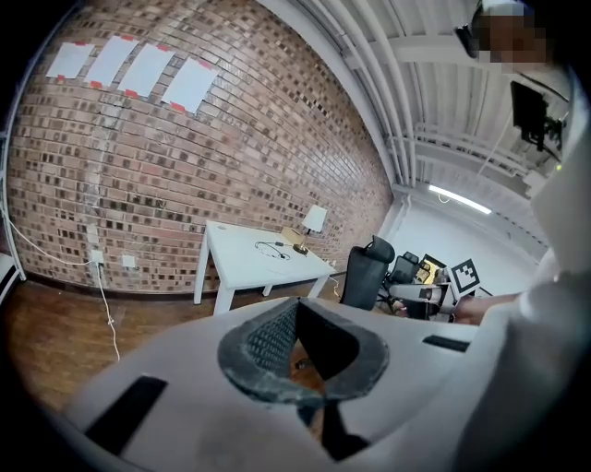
- I need the actual distance from the lamp near (314,221) to pixel (202,218), not the on-screen one. Roughly is fine.
- roughly 78 cm
- What's the camera depth reading for the lamp near (314,221)? Roughly is fine.
- roughly 101 cm
- Tell me how much more distant pixel (259,289) is than pixel (261,226). Roughly is fine.
- roughly 33 cm
- Roughly how much farther back than pixel (223,263) is pixel (295,251)? Roughly is fine.
- roughly 52 cm
- Which is at a greater distance from the camera, pixel (368,233) or pixel (202,218)?
- pixel (368,233)
- i need the depth for pixel (342,108)
Roughly is fine.
- roughly 110 cm
- Any idea how far pixel (223,263) is from pixel (295,251)? Roughly is fine.
- roughly 60 cm
- In the actual world, pixel (368,233) is how far from pixel (342,108)? Roughly is fine.
- roughly 269 cm
